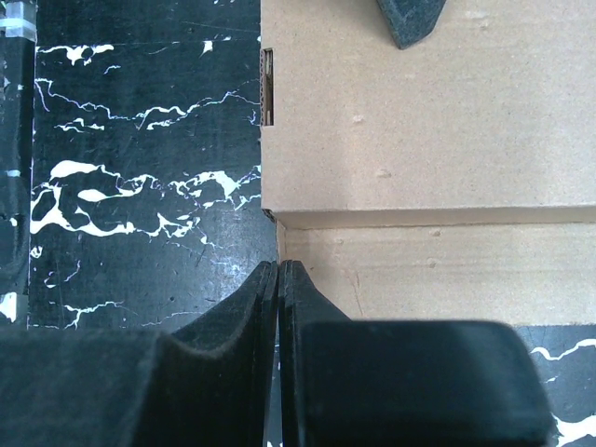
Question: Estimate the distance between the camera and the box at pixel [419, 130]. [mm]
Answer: about 129 mm

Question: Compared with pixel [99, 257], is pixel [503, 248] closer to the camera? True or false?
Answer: true

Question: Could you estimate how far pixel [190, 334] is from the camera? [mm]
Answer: about 73 mm

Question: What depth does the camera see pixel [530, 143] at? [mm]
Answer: about 127 mm

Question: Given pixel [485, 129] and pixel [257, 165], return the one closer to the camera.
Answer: pixel [485, 129]

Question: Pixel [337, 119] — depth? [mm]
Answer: about 131 mm

